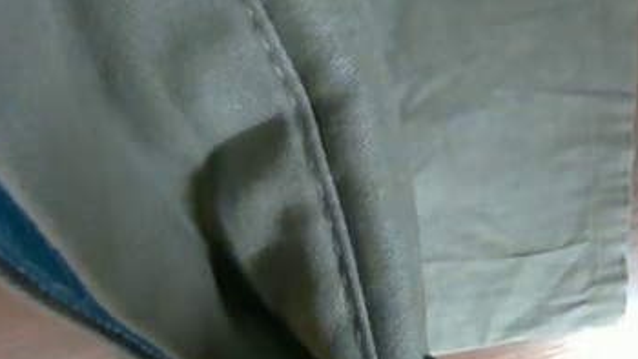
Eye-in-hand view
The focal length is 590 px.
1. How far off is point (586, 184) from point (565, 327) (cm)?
9.2
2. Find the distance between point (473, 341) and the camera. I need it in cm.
35.3
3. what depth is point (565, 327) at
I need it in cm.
35.6
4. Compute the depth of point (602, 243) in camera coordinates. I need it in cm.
34.8
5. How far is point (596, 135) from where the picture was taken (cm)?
33.5
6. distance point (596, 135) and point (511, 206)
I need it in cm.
6.7
